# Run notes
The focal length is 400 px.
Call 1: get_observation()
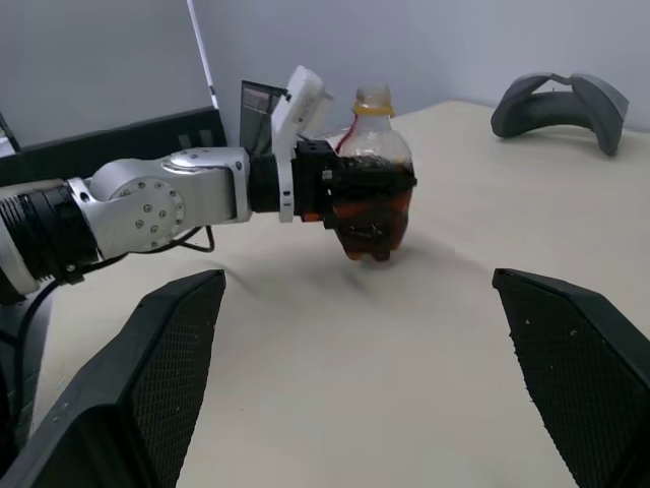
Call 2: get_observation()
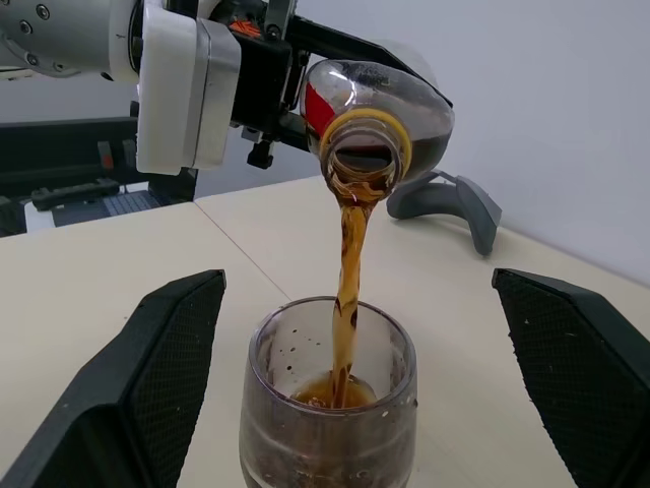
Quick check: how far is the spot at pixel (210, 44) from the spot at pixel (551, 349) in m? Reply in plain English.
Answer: As the crow flies, the spot at pixel (210, 44) to the spot at pixel (551, 349) is 0.134 m.
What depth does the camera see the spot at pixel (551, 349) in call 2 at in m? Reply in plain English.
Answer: The spot at pixel (551, 349) in call 2 lies at roughly 0.077 m from the camera.
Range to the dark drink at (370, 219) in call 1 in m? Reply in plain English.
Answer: The depth of the dark drink at (370, 219) in call 1 is 0.341 m.
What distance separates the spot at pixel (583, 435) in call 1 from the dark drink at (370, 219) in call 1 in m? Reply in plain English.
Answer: The actual distance between the spot at pixel (583, 435) in call 1 and the dark drink at (370, 219) in call 1 is close to 0.276 m.
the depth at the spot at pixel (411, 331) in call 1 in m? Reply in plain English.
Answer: From where the picture was taken, the spot at pixel (411, 331) in call 1 is about 0.295 m away.
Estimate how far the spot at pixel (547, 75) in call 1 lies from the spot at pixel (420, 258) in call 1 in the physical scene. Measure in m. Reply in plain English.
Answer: Measured point to point, the spot at pixel (420, 258) in call 1 and the spot at pixel (547, 75) in call 1 are 0.352 m apart.
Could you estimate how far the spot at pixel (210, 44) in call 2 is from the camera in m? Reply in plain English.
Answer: The spot at pixel (210, 44) in call 2 has a depth from the camera of 0.135 m.
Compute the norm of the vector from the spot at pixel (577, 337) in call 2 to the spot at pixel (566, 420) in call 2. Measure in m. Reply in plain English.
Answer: The straight-line distance between the spot at pixel (577, 337) in call 2 and the spot at pixel (566, 420) in call 2 is 0.017 m.
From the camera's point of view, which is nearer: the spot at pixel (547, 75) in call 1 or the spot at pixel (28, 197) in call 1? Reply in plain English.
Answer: The nearer to the camera, of the spot at pixel (547, 75) in call 1 and the spot at pixel (28, 197) in call 1, is the spot at pixel (28, 197) in call 1.
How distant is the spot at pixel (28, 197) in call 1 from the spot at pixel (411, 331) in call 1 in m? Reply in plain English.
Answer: The spot at pixel (411, 331) in call 1 and the spot at pixel (28, 197) in call 1 sit about 0.273 m from each other.
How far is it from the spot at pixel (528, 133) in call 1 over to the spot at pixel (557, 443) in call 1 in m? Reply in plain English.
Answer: The spot at pixel (528, 133) in call 1 and the spot at pixel (557, 443) in call 1 are 0.643 m apart.
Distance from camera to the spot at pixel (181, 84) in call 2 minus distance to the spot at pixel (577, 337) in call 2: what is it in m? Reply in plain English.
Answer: Behind the spot at pixel (577, 337) in call 2, at a greater camera distance, sits the spot at pixel (181, 84) in call 2, by 0.066 m.
